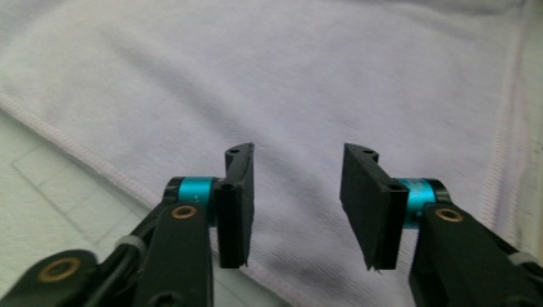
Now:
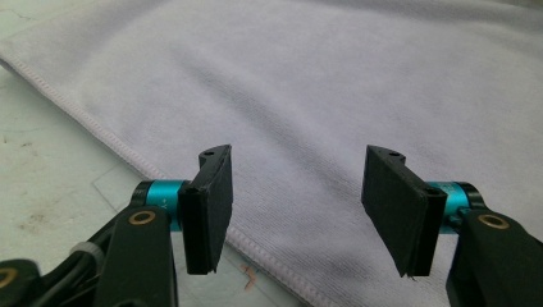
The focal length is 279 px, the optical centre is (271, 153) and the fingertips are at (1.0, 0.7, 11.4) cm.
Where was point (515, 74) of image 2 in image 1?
[429, 49]
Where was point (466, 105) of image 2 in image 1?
[384, 77]
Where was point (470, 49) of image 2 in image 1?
[392, 27]
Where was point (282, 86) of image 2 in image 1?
[212, 64]
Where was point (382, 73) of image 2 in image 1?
[309, 50]
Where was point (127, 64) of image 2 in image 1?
[53, 47]
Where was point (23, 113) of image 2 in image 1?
out of view
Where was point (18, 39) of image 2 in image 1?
out of view
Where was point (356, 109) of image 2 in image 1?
[282, 83]
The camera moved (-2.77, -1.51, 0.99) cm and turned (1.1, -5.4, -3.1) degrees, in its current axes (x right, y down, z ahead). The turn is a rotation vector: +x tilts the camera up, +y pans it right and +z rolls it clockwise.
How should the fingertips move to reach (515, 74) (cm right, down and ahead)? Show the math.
In image 1: (429, 49)
Lens distortion: small
With the camera's turn undone = (429, 49) rotated by (-1.1, 5.4, 3.1) degrees = (470, 59)
Shift in x = 470 − 515 = -45 px
Pixels from centre = 470 − 271 = 199 px
Depth = (focal length × move right − pixels from centre × move ahead) ÷ shift = (279 × (-2.77) − 199 × 0.99) ÷ (-45) = (-772.83 − 197.01) ÷ (-45) = -969.84 ÷ (-45) = 21.6 cm
Right of the camera ≈ 19.1 cm
Down from the camera ≈ -6.2 cm
From the fingertips = (right, down, depth) − fingertips = (19.1, -6.2, 21.6) − (1.0, 0.7, 11.4) = (18.1, -6.9, 10.2) cm
Between the fingers? no
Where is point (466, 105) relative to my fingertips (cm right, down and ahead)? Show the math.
In image 1: (384, 77)
Lens distortion: small
With the camera's turn undone = (384, 77) rotated by (-1.1, 5.4, 3.1) degrees = (419, 87)
Shift in x = 419 − 466 = -47 px
Pixels from centre = 419 − 271 = 148 px
Depth = (focal length × move right − pixels from centre × move ahead) ÷ shift = (279 × (-2.77) − 148 × 0.99) ÷ (-47) = (-772.83 − 146.52) ÷ (-47) = -919.35 ÷ (-47) = 19.6 cm
Right of the camera ≈ 13.9 cm
Down from the camera ≈ -3.4 cm
From the fingertips = (right, down, depth) − fingertips = (13.9, -3.4, 19.6) − (1.0, 0.7, 11.4) = (12.9, -4.1, 8.2) cm
Between the fingers? no
